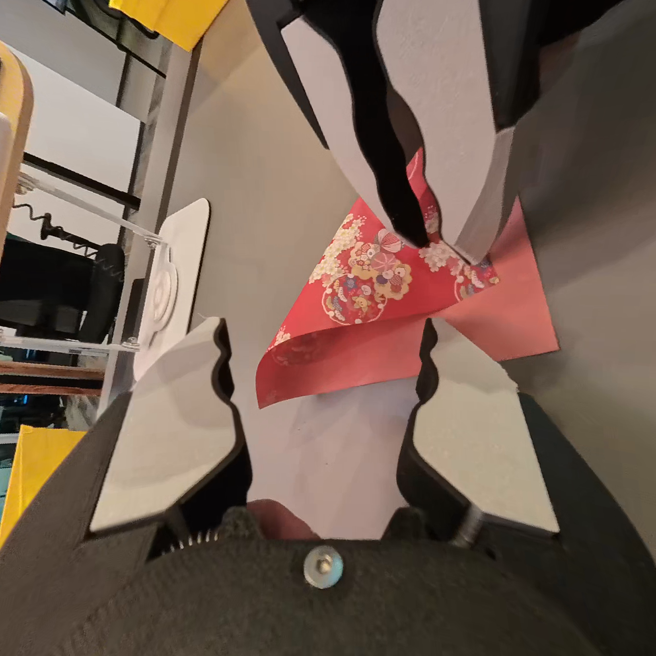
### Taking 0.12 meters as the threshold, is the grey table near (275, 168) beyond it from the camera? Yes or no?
yes

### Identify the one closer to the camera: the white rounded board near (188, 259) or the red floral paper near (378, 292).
red floral paper

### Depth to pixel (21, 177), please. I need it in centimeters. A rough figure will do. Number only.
28

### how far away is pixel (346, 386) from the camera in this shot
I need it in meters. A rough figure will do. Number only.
0.17

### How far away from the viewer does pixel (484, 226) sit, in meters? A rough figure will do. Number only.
0.11

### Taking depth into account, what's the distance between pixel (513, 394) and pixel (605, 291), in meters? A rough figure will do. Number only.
0.05

